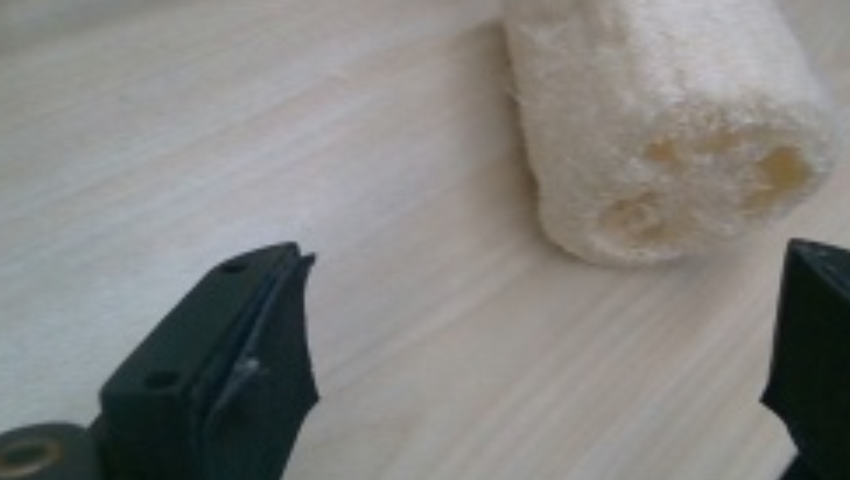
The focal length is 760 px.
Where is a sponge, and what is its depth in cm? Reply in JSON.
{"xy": [676, 113], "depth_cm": 14.2}
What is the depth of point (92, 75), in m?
0.162
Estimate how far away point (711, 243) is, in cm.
18.9
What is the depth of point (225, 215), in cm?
16.1
